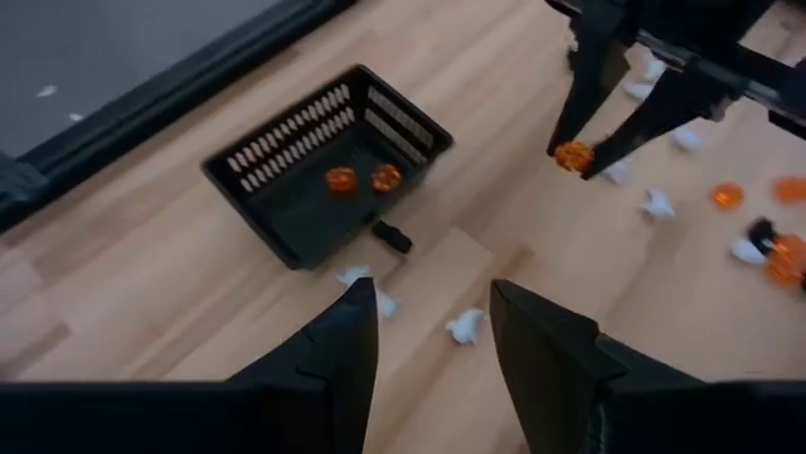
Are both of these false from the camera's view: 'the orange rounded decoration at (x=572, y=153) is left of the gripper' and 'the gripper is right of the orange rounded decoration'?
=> yes
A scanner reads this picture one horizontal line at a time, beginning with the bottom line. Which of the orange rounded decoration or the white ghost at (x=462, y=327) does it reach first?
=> the white ghost
